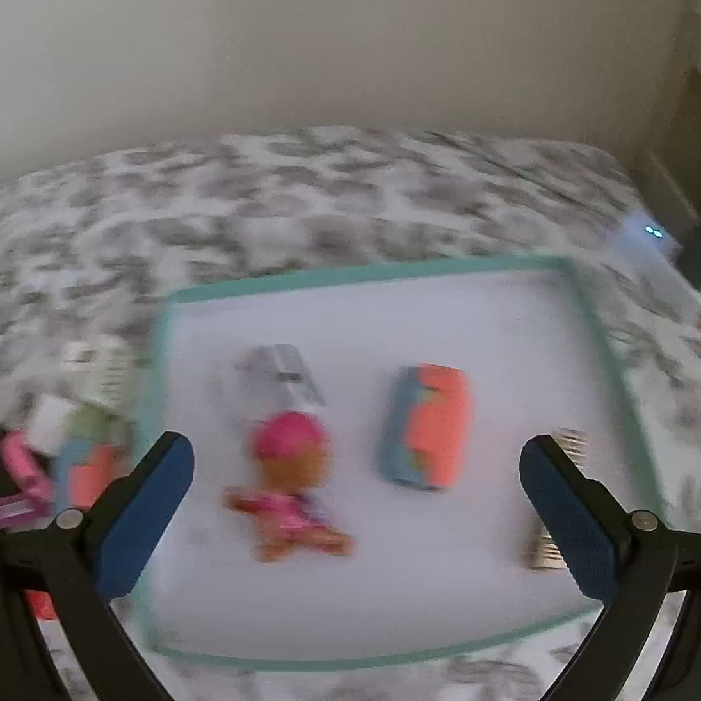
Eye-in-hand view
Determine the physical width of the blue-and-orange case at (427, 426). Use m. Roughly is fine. 0.05 metres.
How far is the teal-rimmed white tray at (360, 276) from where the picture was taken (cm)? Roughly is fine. 27 centimetres.
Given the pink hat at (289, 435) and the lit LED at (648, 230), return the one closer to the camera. The pink hat.
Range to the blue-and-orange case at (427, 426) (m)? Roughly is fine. 0.21 metres.
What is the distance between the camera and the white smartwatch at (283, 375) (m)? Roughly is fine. 0.21 metres.
